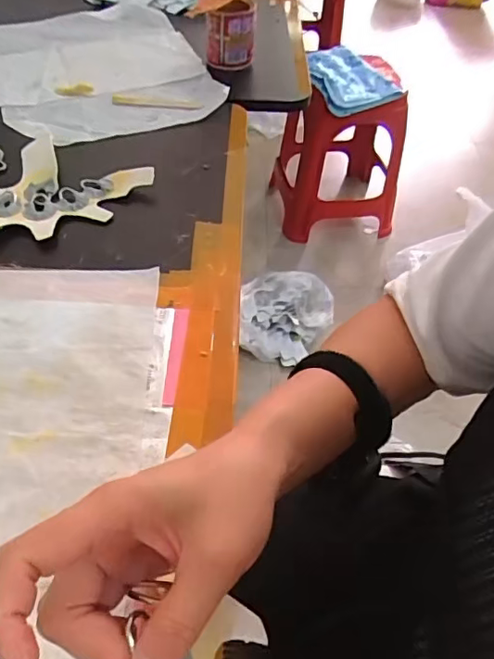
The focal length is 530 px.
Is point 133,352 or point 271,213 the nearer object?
point 133,352

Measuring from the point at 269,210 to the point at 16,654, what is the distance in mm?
1842

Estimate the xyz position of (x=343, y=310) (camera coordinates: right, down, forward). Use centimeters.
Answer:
(27.0, -5.5, 149.9)

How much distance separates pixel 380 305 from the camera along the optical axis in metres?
0.39

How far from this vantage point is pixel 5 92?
0.66m

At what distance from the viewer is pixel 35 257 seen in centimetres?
46.7

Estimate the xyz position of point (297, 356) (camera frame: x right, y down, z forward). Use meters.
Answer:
(0.130, 0.069, 1.364)

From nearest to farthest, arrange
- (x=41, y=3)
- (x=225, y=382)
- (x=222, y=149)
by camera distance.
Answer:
(x=225, y=382) → (x=222, y=149) → (x=41, y=3)

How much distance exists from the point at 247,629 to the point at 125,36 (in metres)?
0.80

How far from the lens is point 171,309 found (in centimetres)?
43.2

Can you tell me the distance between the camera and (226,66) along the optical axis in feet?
2.38

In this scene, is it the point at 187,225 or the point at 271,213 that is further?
the point at 271,213

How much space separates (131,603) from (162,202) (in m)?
0.38

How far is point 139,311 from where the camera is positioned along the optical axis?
1.402 ft

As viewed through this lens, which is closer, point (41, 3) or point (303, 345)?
point (41, 3)

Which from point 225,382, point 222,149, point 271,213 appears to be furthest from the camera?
point 271,213

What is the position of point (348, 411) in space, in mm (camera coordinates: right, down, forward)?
(59, 49, 315)

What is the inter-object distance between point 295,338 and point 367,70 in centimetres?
78.3

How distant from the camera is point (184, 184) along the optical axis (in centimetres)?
54.4

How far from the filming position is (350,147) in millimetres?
1884

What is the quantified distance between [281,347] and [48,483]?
1048mm

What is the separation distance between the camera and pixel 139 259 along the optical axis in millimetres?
466

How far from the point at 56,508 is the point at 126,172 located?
0.34 meters
